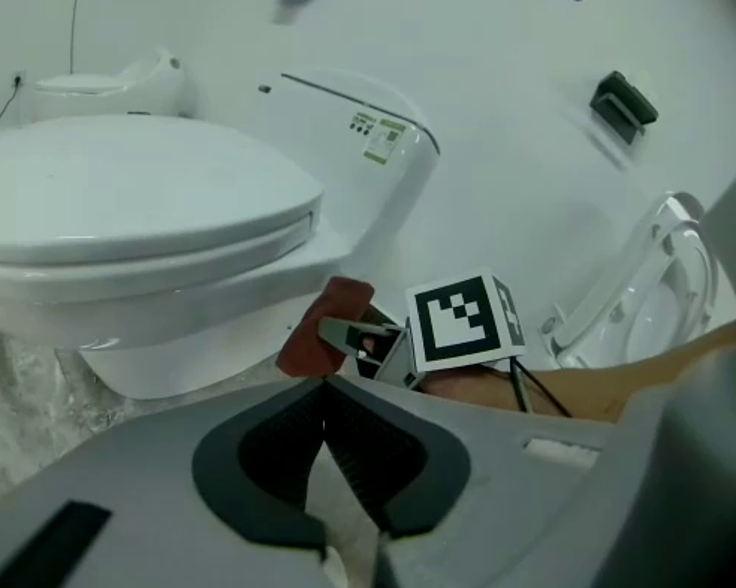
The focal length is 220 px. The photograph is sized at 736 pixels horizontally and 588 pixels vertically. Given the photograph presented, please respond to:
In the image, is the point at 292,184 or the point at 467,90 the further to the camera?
the point at 467,90

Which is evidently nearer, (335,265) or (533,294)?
(335,265)

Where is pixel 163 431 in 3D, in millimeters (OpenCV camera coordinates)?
(-60, 47, 49)

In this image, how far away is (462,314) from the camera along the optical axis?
0.159 m

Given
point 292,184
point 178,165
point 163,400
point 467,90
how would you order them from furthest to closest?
point 467,90 > point 163,400 > point 292,184 > point 178,165

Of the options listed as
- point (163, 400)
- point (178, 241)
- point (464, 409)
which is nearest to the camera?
point (464, 409)

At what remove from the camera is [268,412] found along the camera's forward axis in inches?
2.88

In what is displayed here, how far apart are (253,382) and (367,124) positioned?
23.87 inches

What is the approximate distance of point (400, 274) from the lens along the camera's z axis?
77.2 centimetres

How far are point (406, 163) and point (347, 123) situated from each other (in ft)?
0.459

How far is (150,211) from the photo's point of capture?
0.324ft

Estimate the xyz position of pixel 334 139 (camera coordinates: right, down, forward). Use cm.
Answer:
(-5.3, -28.0, 35.0)

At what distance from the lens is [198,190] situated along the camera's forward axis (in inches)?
5.48

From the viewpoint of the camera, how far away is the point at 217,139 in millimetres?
237

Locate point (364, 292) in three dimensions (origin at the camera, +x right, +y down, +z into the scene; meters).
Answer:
(-0.004, -0.002, 0.271)

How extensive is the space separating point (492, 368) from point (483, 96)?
2.331 ft

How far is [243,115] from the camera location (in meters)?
0.681

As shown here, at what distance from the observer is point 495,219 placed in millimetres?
614

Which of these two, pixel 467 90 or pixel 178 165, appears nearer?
pixel 178 165

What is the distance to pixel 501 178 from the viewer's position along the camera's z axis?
0.563m

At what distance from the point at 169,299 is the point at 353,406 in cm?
16.1

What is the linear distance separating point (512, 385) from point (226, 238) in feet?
0.807

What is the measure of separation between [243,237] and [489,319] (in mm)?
195
